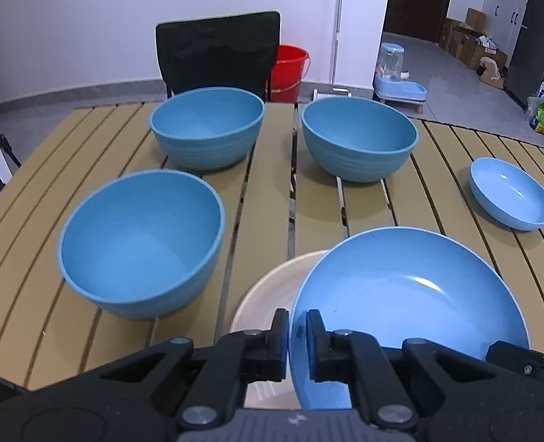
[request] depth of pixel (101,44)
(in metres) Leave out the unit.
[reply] 1.612
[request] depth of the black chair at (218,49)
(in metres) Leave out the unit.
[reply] 0.855
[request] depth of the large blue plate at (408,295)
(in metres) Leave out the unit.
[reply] 0.189
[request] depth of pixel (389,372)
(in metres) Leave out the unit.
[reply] 0.072
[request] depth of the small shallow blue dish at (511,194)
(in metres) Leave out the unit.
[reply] 0.409
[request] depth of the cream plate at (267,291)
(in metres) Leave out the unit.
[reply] 0.274
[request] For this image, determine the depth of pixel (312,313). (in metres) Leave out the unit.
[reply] 0.143
